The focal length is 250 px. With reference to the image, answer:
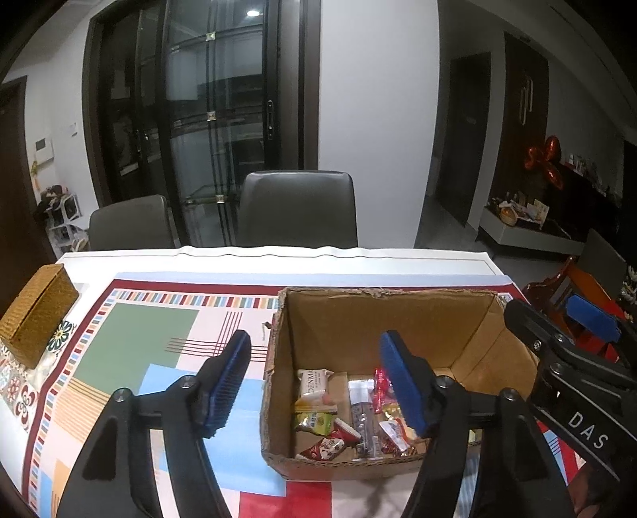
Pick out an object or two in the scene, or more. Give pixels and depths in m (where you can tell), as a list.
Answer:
- open cardboard box [398,314]: 0.227 m
- woven golden box [36,314]

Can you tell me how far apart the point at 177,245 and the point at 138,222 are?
1.021 metres

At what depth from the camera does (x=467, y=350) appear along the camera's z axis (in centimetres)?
25.7

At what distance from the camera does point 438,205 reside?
2905mm

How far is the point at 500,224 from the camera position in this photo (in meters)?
1.696

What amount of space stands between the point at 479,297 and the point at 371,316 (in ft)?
0.391

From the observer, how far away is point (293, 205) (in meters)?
0.764

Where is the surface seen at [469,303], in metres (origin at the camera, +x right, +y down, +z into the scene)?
(0.162, 0.034, 0.219)

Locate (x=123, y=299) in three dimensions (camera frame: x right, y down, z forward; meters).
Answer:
(-0.408, 0.061, 0.401)

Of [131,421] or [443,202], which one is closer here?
[131,421]

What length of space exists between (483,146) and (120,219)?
2.898m

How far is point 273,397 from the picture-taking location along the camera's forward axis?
0.144 m

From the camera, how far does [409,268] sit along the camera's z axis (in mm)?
502

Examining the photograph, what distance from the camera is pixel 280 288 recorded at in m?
0.447

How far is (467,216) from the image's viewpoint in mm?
2325

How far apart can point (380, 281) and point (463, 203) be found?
2653 mm

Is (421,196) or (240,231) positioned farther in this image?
(421,196)
